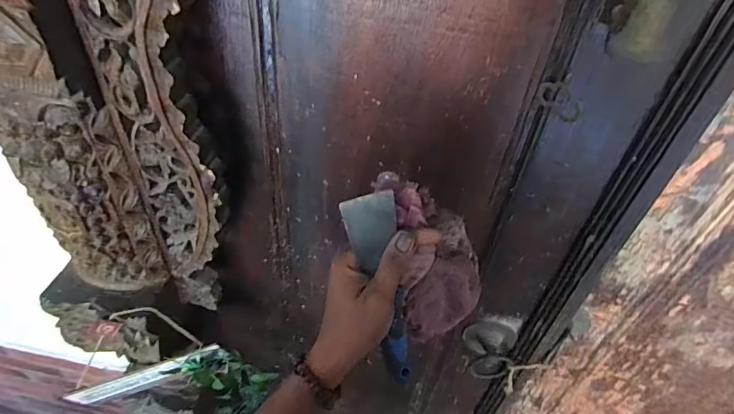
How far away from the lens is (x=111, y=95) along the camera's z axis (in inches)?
18.52

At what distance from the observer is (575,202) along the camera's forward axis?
0.573 m

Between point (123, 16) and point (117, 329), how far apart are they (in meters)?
0.459

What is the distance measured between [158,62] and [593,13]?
0.427 metres

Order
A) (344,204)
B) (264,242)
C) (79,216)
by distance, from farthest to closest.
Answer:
(264,242), (79,216), (344,204)

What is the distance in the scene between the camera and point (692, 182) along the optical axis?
596 millimetres

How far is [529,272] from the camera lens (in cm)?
67.2

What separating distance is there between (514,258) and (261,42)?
46.5 centimetres

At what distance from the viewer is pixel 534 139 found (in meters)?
0.528

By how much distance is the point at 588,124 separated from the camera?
499 mm

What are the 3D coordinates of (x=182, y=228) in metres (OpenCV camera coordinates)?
(-0.257, 0.030, 0.608)

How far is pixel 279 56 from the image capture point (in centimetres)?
51.3

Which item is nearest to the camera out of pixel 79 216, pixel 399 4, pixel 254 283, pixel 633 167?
pixel 399 4

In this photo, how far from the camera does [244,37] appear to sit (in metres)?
0.502

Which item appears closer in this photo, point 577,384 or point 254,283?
point 254,283

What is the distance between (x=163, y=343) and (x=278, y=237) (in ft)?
0.825

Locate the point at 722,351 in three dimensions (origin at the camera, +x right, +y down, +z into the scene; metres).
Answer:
(0.621, 0.252, 0.766)

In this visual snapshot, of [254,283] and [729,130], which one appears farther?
[254,283]

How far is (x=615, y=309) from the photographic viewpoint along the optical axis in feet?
2.563

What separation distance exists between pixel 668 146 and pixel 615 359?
1.851 feet

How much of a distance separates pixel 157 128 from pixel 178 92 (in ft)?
0.181

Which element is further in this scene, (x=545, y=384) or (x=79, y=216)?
(x=545, y=384)

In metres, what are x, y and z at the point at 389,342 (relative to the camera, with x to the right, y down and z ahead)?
(0.021, 0.129, 0.417)
